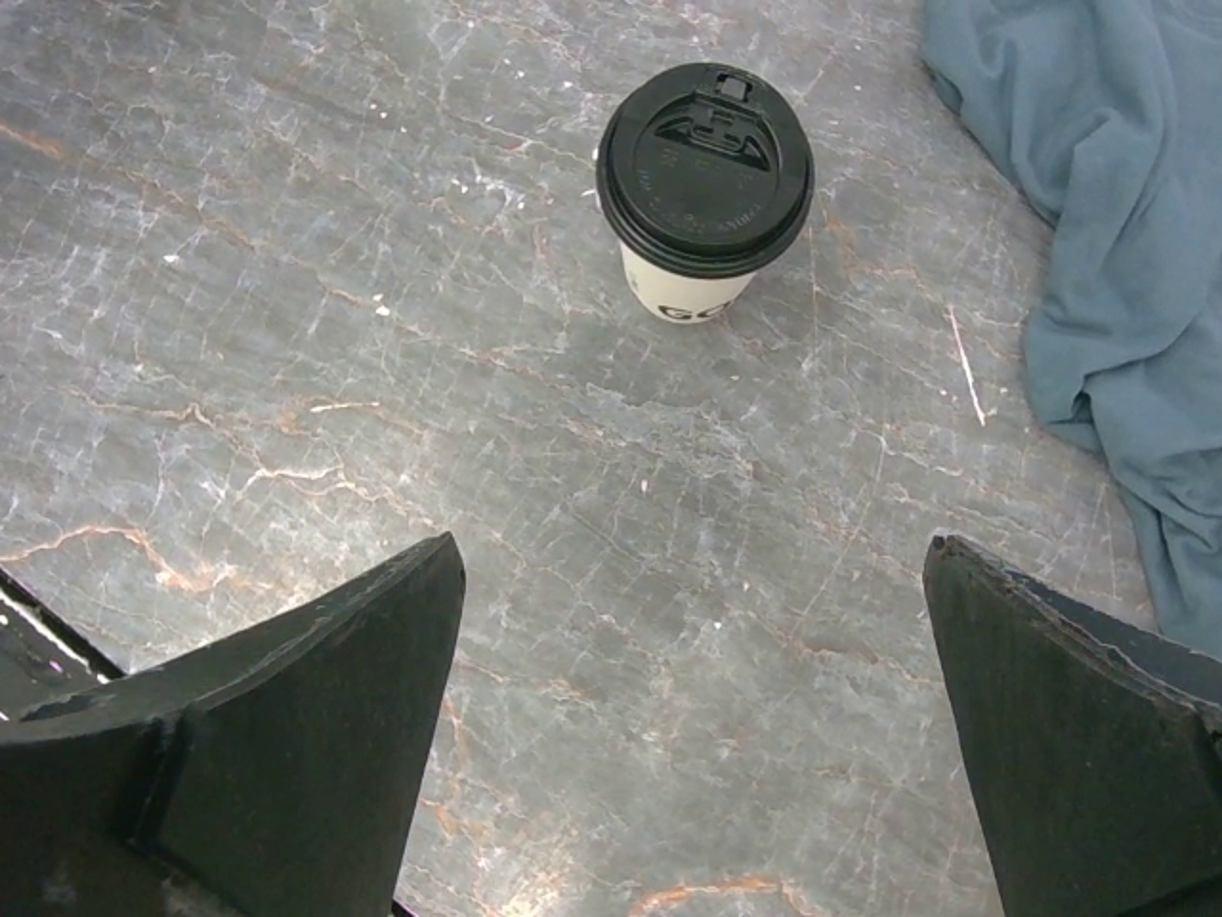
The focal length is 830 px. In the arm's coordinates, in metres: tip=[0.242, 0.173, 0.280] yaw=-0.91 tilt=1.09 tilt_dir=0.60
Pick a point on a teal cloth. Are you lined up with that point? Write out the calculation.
Teal cloth: at (1106, 94)
Where the gripper would land if lowered vertically: (640, 600)
Error right in the image ≈ 0.236 m
Error up in the image ≈ 0.257 m
Image right, in the arm's axes = (cos(yaw), sin(yaw)) = (cos(-0.91), sin(-0.91)) = (0.614, -0.790)
Image up, in the arm's axes = (-sin(yaw), cos(yaw)) = (0.790, 0.614)
Move = error right × image right + error up × image up = 0.236 × (0.614, -0.790) + 0.257 × (0.790, 0.614) = (0.348, -0.029) m
New position = tip + move = (0.242, 0.173) + (0.348, -0.029) = (0.590, 0.144) m
Distance to move = √(0.348² + (-0.029)²) = 0.349 m
Lined up (within 0.02 m)? 0.349 ≥ 0.02, so no
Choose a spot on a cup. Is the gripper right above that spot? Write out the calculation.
Cup: at (707, 176)
Where the gripper would land if lowered vertically: (640, 600)
Error right in the image ≈ 0.020 m
Error up in the image ≈ 0.162 m
Image right, in the arm's axes = (cos(yaw), sin(yaw)) = (cos(-0.91), sin(-0.91)) = (0.614, -0.790)
Image up, in the arm's axes = (-sin(yaw), cos(yaw)) = (0.790, 0.614)
Move = error right × image right + error up × image up = 0.020 × (0.614, -0.790) + 0.162 × (0.790, 0.614) = (0.140, 0.084) m
New position = tip + move = (0.242, 0.173) + (0.140, 0.084) = (0.382, 0.257) m
Distance to move = √(0.140² + 0.084²) = 0.163 m
Lined up (within 0.02 m)? 0.163 ≥ 0.02, so no
